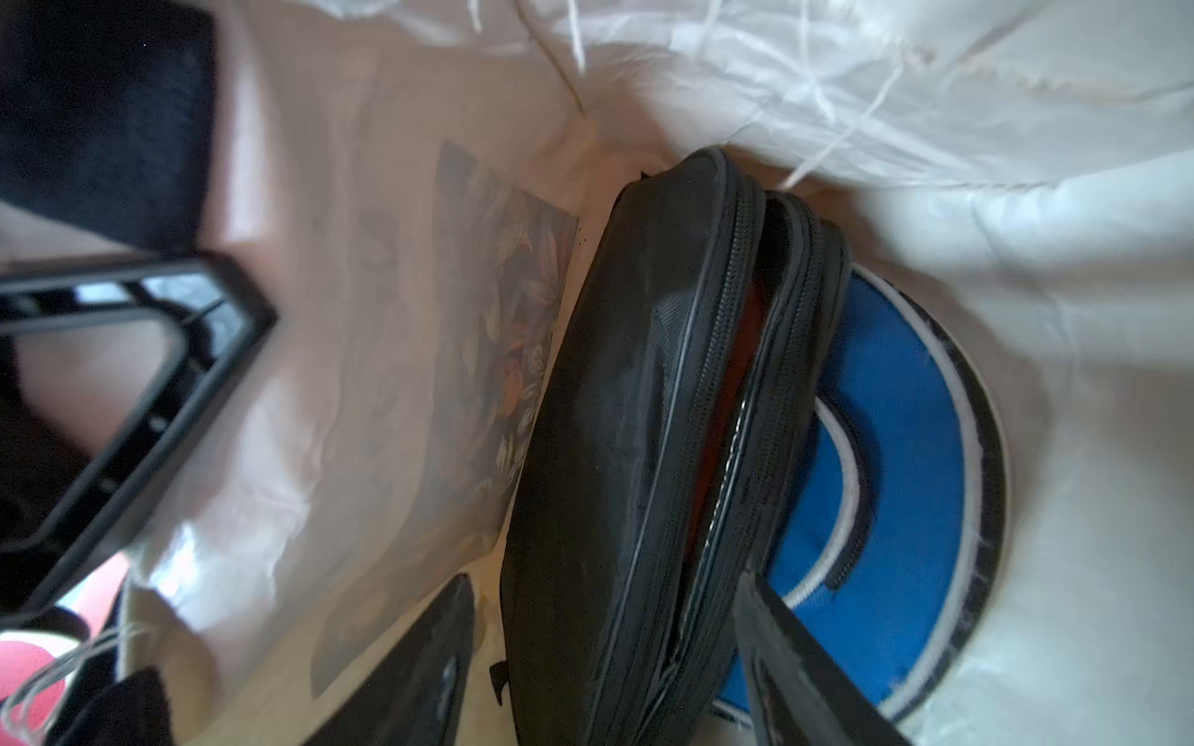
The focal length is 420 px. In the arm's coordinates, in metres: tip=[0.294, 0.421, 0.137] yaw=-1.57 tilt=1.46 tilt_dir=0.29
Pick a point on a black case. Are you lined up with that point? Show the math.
Black case: pixel (645, 387)
Spot straight below the gripper: (952, 651)
Gap right in the image ≈ -0.003 m
Gap up in the image ≈ 0.070 m
Image right, in the arm's axes = (cos(yaw), sin(yaw)) = (cos(-1.57), sin(-1.57)) = (0.001, -1.000)
Image up, in the arm's axes = (-sin(yaw), cos(yaw)) = (1.000, 0.001)
Move = gap right × image right + gap up × image up = -0.003 × (0.001, -1.000) + 0.070 × (1.000, 0.001) = (0.070, 0.003) m
Target = tip + move = (0.294, 0.421) + (0.070, 0.003) = (0.364, 0.424) m
Length of the move = √(0.070² + 0.003²) = 0.070 m
Lined up (within 0.02 m)? 0.070 ≥ 0.02, so no
